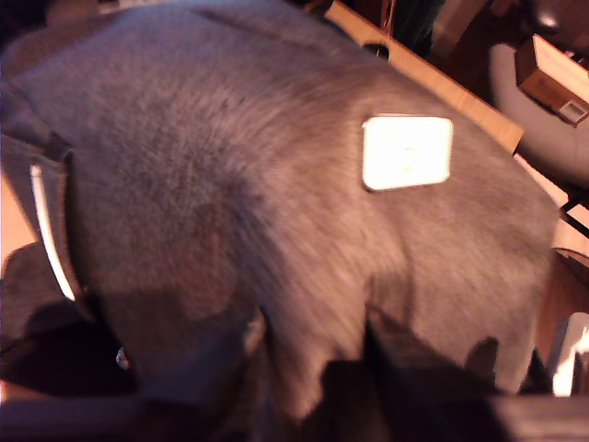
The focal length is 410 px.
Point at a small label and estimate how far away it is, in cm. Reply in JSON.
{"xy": [408, 147], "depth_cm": 13.2}
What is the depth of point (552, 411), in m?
0.054
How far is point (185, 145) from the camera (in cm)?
13.9
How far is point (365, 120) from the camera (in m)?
0.127
